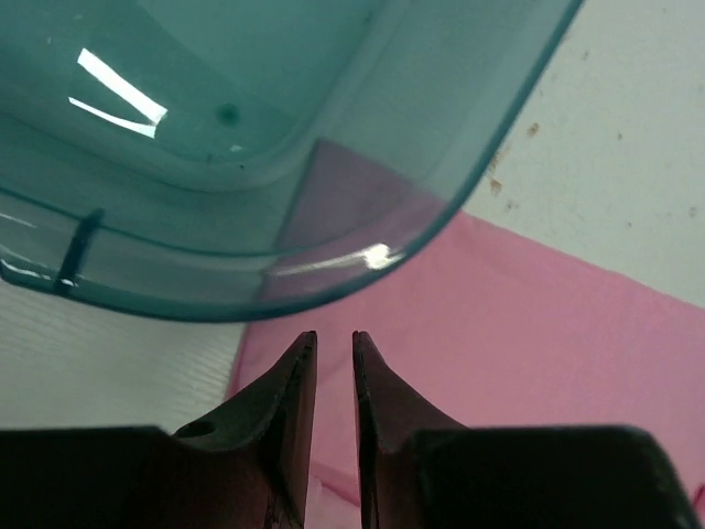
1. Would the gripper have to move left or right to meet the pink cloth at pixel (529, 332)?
right
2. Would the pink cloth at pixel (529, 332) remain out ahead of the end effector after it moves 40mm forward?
yes
